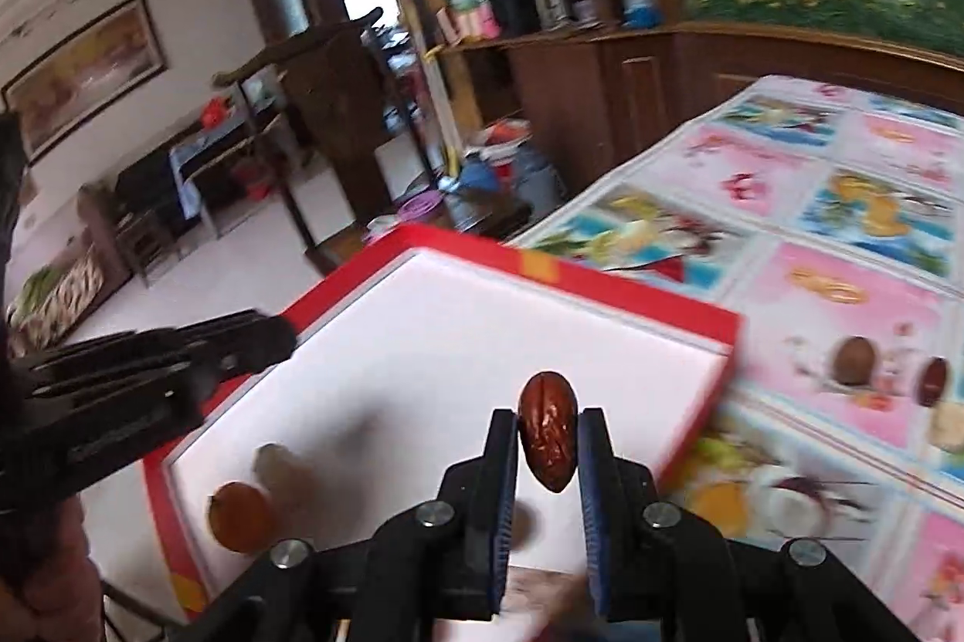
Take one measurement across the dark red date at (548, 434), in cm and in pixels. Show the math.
True span ≈ 3.1 cm
Endpoints: (548, 372), (548, 489)
Span in pixels = 489 − 372 = 117 px
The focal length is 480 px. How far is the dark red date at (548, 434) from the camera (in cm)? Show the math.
Depth = focal length × true span / span in pixels = 480 × 3.1 / 117 = 12.7 cm
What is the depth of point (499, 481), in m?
0.090
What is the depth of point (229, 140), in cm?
281.6
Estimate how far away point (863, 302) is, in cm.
23.8
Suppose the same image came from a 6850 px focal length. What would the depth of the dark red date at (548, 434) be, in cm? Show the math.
Depth = focal length × true span / span in pixels = 6850 × 3.1 / 117 = 181.5 cm
